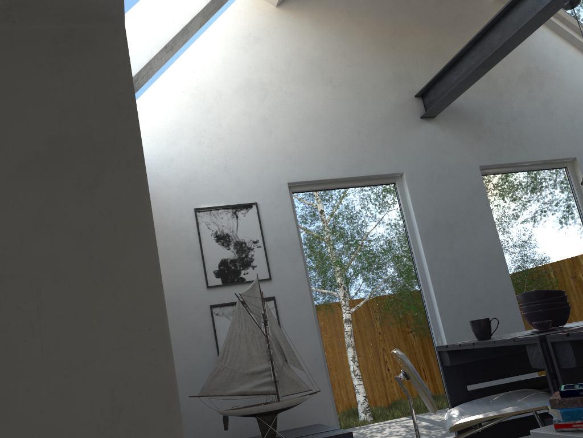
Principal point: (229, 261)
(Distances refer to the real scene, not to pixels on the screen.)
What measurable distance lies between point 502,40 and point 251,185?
6.26 feet

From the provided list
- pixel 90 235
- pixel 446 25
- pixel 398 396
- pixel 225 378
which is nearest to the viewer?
pixel 90 235

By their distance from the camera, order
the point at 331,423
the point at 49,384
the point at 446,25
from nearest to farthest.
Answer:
the point at 49,384 < the point at 331,423 < the point at 446,25

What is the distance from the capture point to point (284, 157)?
3.80 m

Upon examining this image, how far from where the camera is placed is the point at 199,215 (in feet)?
11.7

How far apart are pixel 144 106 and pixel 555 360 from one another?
298cm

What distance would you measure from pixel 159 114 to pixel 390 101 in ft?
6.26

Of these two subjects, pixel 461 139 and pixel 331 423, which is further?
pixel 461 139

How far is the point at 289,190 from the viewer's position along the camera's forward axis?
12.5ft

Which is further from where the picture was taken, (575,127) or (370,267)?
(575,127)

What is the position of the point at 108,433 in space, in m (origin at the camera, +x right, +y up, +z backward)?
(-0.37, -0.51, -1.48)

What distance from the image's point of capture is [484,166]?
13.6 feet

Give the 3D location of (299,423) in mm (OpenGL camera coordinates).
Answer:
(461, -1095, -3373)

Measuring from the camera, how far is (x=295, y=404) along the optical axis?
291 centimetres

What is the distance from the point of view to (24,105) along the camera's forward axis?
1652 millimetres

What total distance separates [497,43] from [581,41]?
1.99 meters

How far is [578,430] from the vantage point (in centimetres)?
163

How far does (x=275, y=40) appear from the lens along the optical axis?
13.2ft

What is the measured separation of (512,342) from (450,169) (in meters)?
2.16

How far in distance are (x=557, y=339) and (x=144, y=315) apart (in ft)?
5.53

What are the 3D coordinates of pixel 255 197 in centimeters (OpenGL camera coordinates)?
(19, 47, -368)

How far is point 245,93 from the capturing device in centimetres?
386

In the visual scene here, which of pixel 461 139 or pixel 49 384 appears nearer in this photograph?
pixel 49 384
